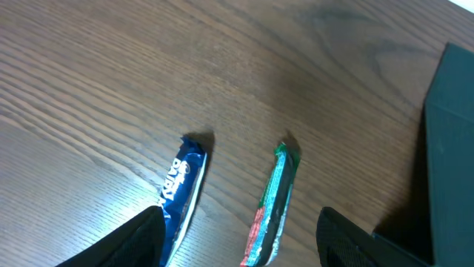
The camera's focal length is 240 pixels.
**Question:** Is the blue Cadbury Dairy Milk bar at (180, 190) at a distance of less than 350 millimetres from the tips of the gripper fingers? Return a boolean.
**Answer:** true

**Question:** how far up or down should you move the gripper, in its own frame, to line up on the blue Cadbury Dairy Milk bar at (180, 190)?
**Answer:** down: 85 millimetres

